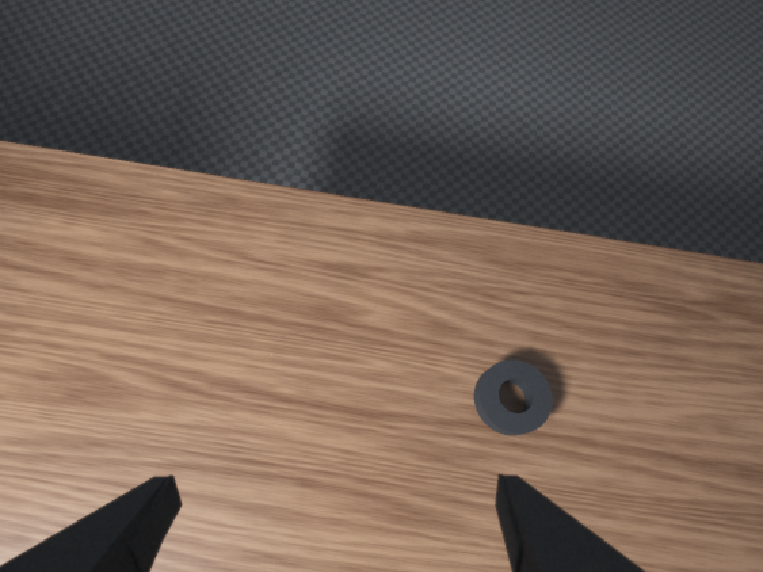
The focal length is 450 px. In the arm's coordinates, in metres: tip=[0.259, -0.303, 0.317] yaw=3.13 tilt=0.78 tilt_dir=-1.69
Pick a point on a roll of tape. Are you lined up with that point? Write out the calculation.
Roll of tape: at (527, 385)
Going straight down, the gripper lands at: (345, 482)
Gap right in the image: about 0.166 m
Gap up in the image: about 0.085 m
Image right, in the arm's axes = (cos(yaw), sin(yaw)) = (cos(3.13), sin(3.13)) = (-1.000, 0.012)
Image up, in the arm's axes = (-sin(yaw), cos(yaw)) = (-0.012, -1.000)
Move = gap right * image right + gap up * image up = 0.166 * (-1.000, 0.012) + 0.085 * (-0.012, -1.000) = (-0.167, -0.083) m
Target = tip + move = (0.259, -0.303) + (-0.167, -0.083) = (0.092, -0.386) m
Length of the move = sqrt((-0.167)^2 + (-0.083)^2) = 0.186 m
Lined up (within 0.02 m)? 0.186 >= 0.02, so no
